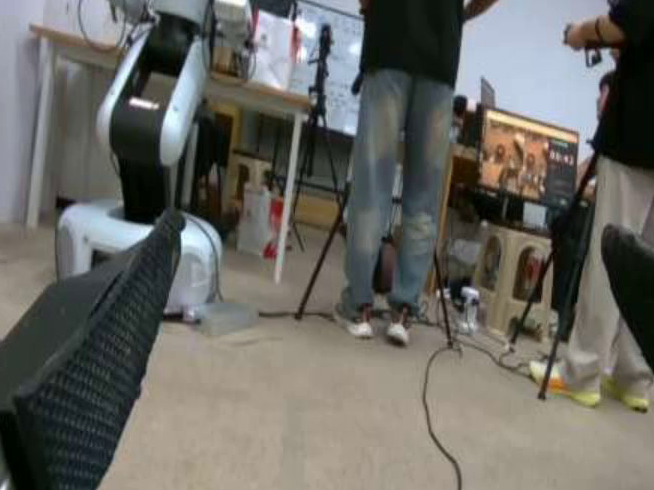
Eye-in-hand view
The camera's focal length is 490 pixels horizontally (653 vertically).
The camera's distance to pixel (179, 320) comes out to 1.57 m.
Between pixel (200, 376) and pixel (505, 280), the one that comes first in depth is pixel (200, 376).
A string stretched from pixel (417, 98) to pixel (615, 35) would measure 0.67 m.
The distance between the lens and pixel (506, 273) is 2.16 m.
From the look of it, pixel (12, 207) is 2.16 m from the camera.
